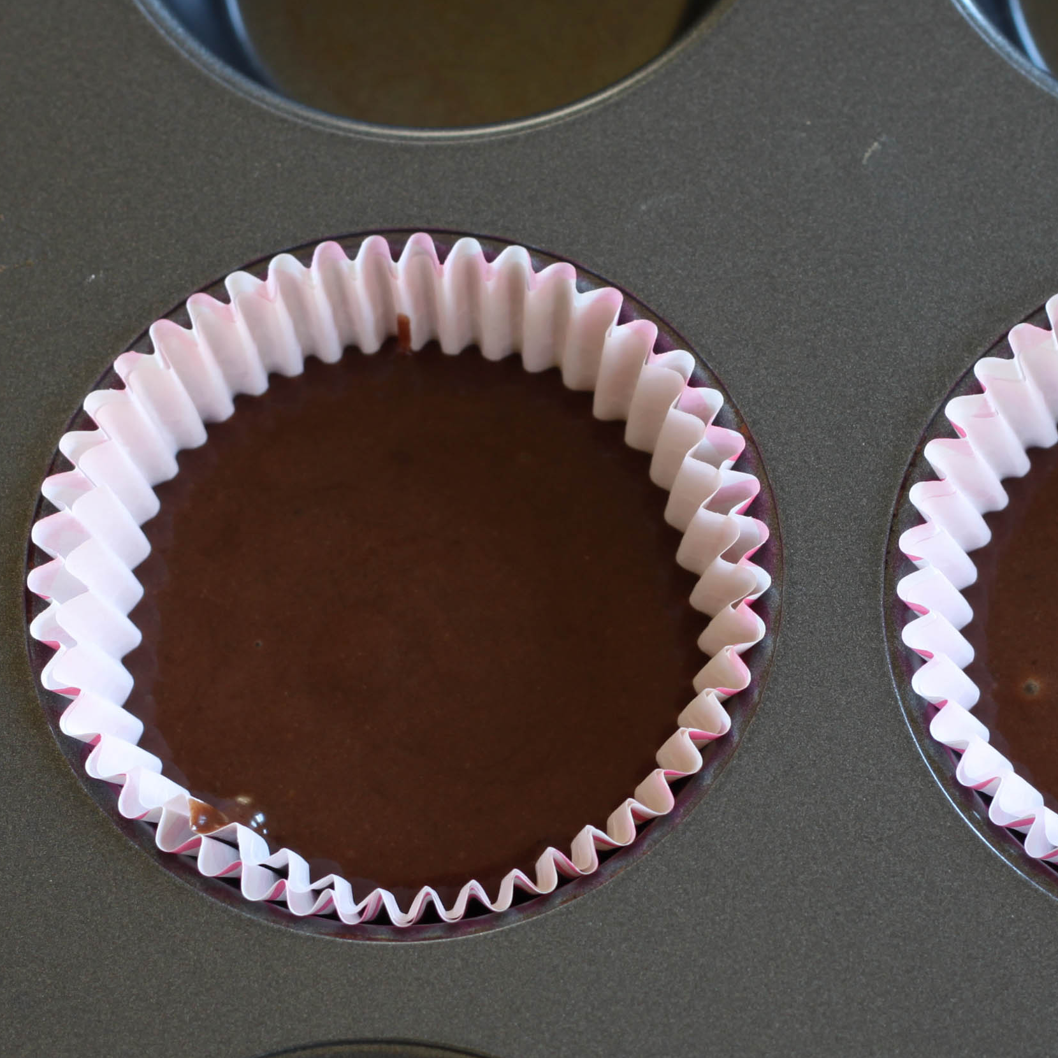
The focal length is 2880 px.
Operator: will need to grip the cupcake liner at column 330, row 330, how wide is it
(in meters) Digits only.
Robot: 0.068
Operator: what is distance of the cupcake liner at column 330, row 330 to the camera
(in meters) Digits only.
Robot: 0.277
